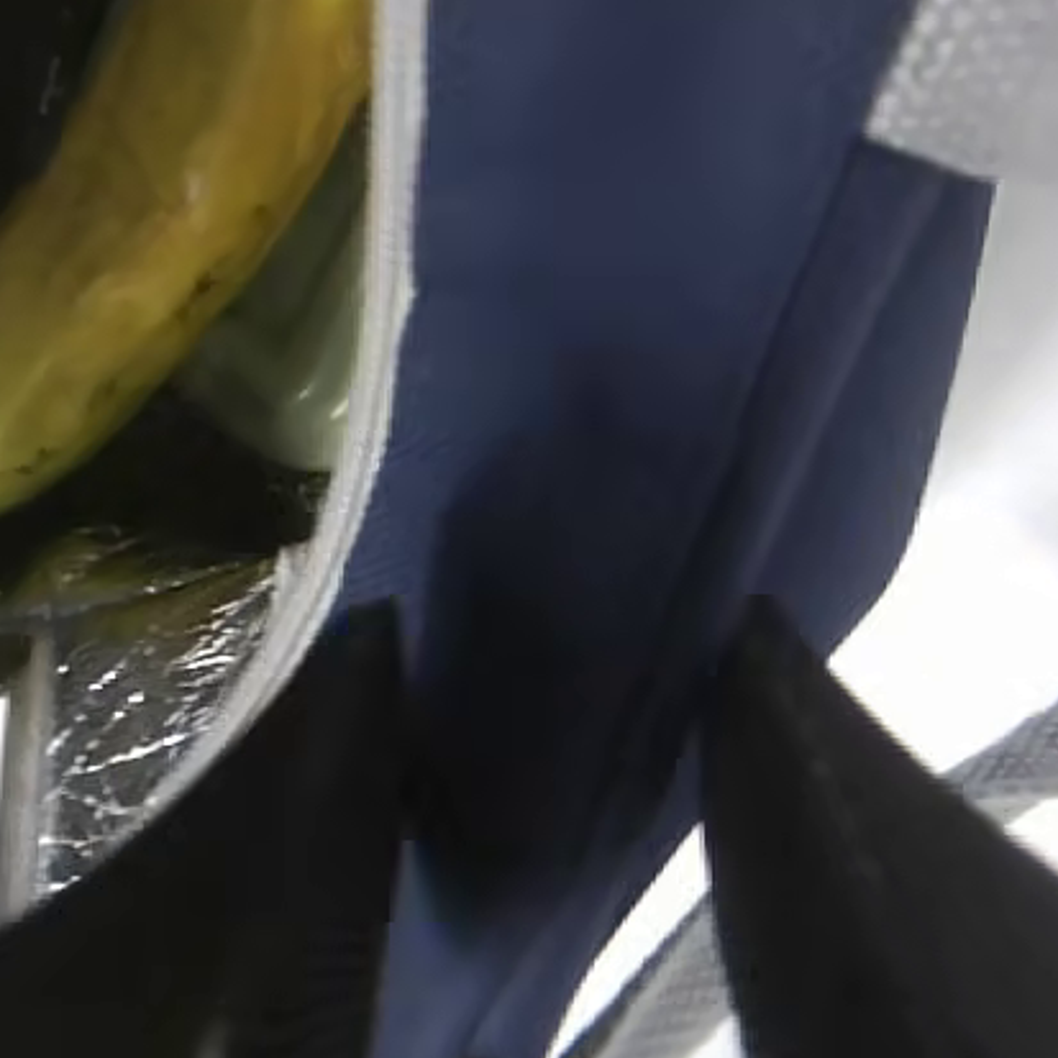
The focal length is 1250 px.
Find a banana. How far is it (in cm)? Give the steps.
Position in the image: (226, 88)
Edge pixels: (54, 159), (258, 267)
Size in the image = √((258 - 54)² + (267 - 159)²) = 231 px
Actual size ≈ 3.8 cm
Depth = focal length × actual size / size in the image = 1250 × 3.8 / 231 = 20.6 cm
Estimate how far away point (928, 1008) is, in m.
0.06
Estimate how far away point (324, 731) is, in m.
0.09
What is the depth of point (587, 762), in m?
0.11
